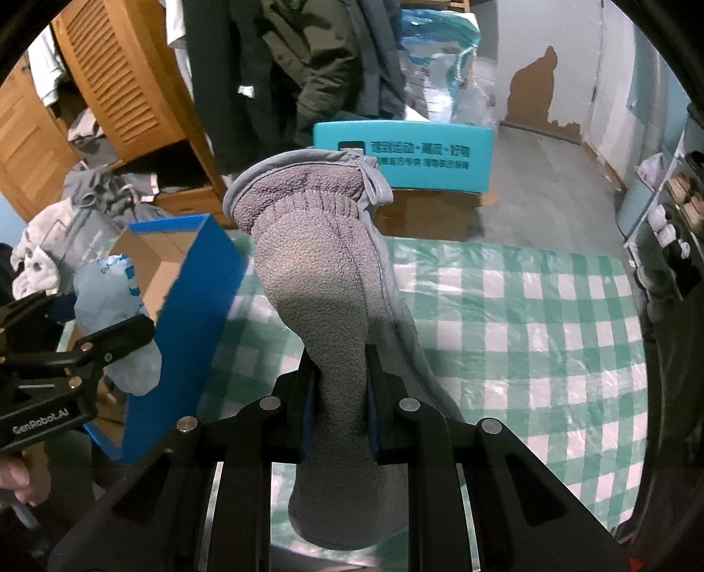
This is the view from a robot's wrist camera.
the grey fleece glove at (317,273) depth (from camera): 100 mm
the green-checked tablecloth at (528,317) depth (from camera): 279 mm
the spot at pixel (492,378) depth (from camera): 259 mm
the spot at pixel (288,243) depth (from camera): 107 mm
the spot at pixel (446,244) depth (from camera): 330 mm
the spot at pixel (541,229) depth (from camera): 761 mm
